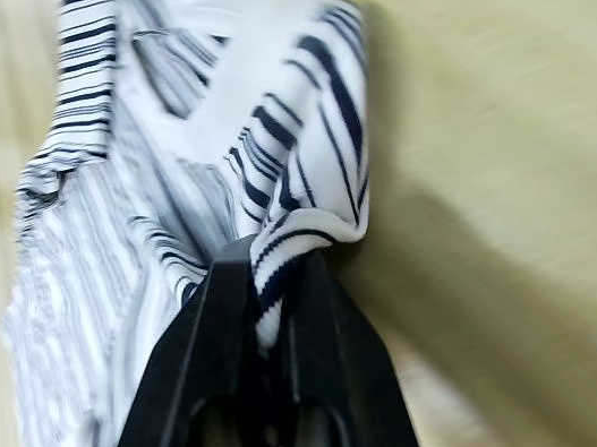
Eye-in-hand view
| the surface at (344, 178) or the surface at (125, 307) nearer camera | the surface at (344, 178) |
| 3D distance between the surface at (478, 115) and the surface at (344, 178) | 0.033 m |
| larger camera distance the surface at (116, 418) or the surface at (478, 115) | the surface at (116, 418) |
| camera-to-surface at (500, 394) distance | 0.077 m |
